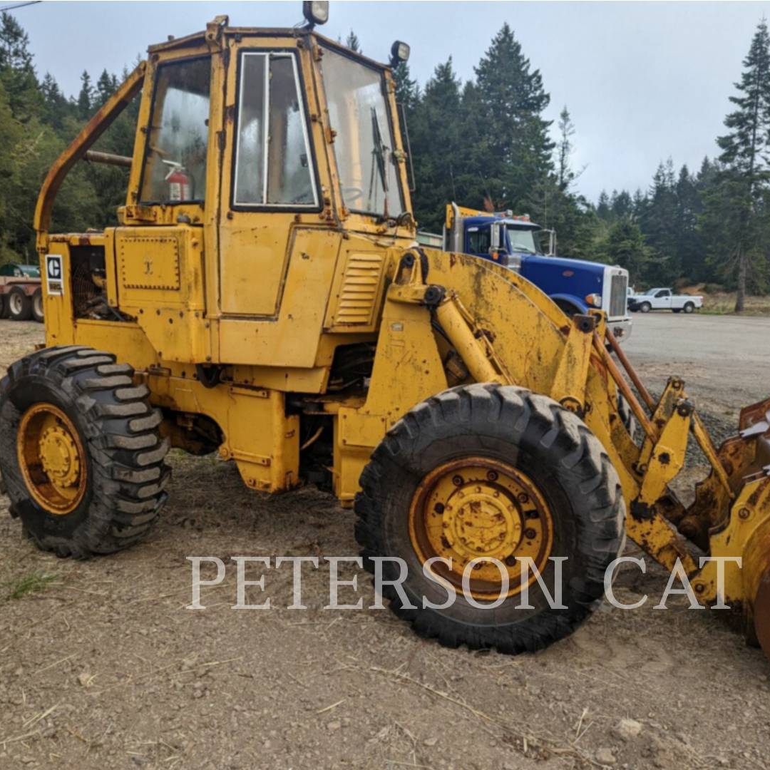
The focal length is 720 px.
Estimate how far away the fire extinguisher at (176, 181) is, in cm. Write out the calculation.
Edges: (174, 161), (180, 202)
Physical size ~ 24.4 cm
Size in pixels = sqrt((180 - 174)**2 + (202 - 161)**2) = 41 px
Distance from the camera = focal length * physical size / size in pixels = 720 * 24.4 / 41 = 428.5 cm
